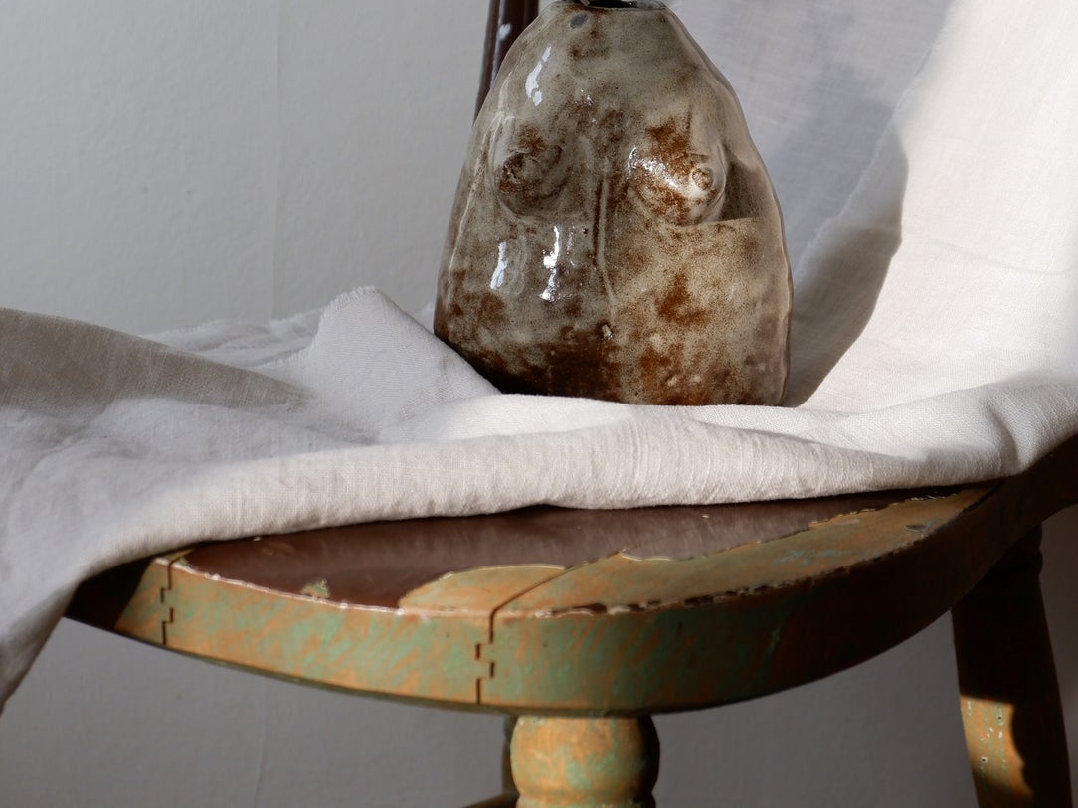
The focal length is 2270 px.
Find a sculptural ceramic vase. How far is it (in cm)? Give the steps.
Pixel: (618, 223)
Endpoints: (566, 1), (657, 404)
Size in pixels = √((657 − 566)² + (404 − 1)²) = 413 px
Actual size ≈ 15.4 cm
Depth = focal length × actual size / size in pixels = 2270 × 15.4 / 413 = 84.6 cm
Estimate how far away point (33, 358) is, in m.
0.826
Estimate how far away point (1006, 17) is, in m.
1.006
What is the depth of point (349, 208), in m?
1.371
